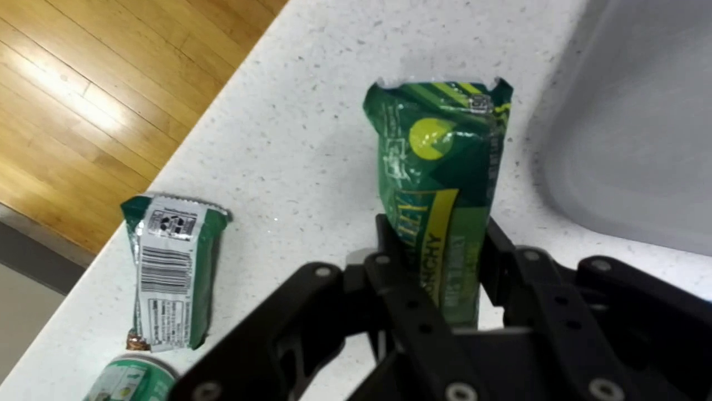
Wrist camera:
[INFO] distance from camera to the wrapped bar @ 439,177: 13 cm.
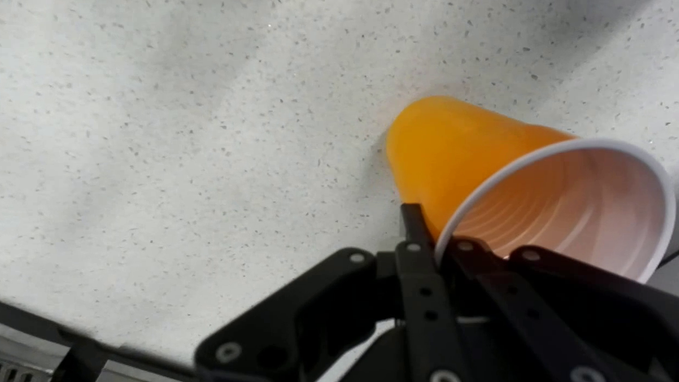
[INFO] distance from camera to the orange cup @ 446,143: 16 cm.
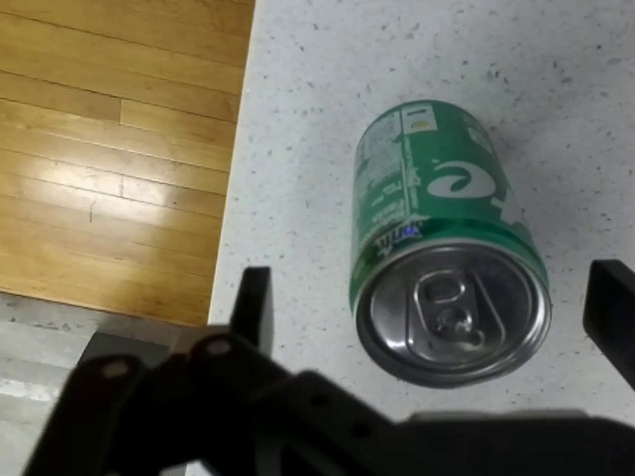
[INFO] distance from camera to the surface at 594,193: 26 cm.
